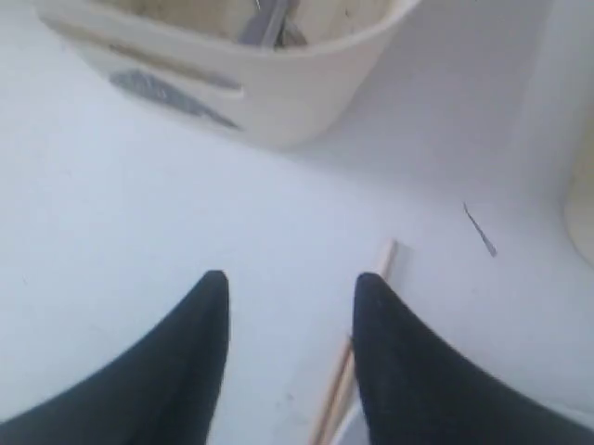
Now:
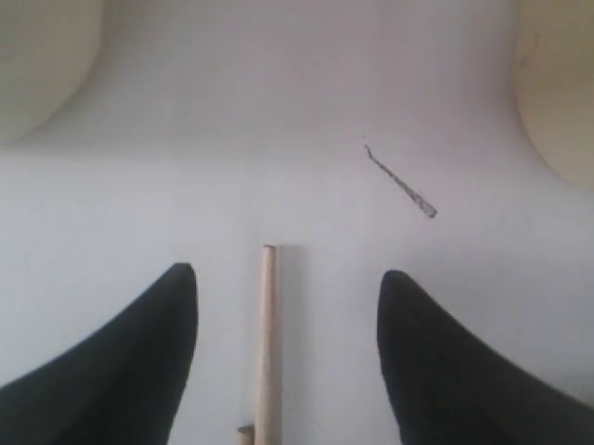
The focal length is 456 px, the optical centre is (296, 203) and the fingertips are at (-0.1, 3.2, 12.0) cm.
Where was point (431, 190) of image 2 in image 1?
[498, 240]
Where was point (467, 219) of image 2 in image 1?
[516, 264]
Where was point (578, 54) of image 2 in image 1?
out of view
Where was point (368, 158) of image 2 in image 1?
[464, 210]
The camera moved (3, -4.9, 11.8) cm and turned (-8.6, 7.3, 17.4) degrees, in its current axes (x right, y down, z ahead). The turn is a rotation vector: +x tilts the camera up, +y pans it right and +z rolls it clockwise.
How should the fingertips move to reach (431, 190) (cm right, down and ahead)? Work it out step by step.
In image 1: (498, 240)
Lens distortion: small
Corrected for the turn = (498, 240) rotated by (8.6, -7.3, -17.4) degrees = (426, 121)
Shift in y = 121 - 190 = -69 px
Pixels from centre = 121 - 203 = -82 px
Depth = (focal length · move down - pixels from centre · move ahead) / shift = (456 · (-4.9) - (-82) · 11.8) / (-69) = (-2234.4 - (-967.6)) / (-69) = -1266.8 / (-69) = 18.4 cm
Right of the camera = (x - centre x) · depth / focal length = (431 - 296) · 18.4 / 456 = 5.4 cm
Down from the camera = (y - centre y) · depth / focal length = (190 - 203) · 18.4 / 456 = -0.5 cm
Offset = (right, down, depth) - fingertips = (5.4, -0.5, 18.4) - (-0.1, 3.2, 12.0) = (5.5, -3.7, 6.4) cm
Would closing now pinch that exact spot? no
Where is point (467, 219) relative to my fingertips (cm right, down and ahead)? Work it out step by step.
In image 1: (516, 264)
Lens distortion: small
Corrected for the turn = (516, 264) rotated by (8.6, -7.3, -17.4) degrees = (447, 138)
Shift in y = 138 - 219 = -81 px
Pixels from centre = 138 - 203 = -65 px
Depth = (focal length · move down - pixels from centre · move ahead) / shift = (456 · (-4.9) - (-65) · 11.8) / (-81) = (-2234.4 - (-767)) / (-81) = -1467.4 / (-81) = 18.1 cm
Right of the camera = (x - centre x) · depth / focal length = (467 - 296) · 18.1 / 456 = 6.8 cm
Down from the camera = (y - centre y) · depth / focal length = (219 - 203) · 18.1 / 456 = 0.6 cm
Offset = (right, down, depth) - fingertips = (6.8, 0.6, 18.1) - (-0.1, 3.2, 12.0) = (6.9, -2.6, 6.1) cm
Would closing now pinch that exact spot? no
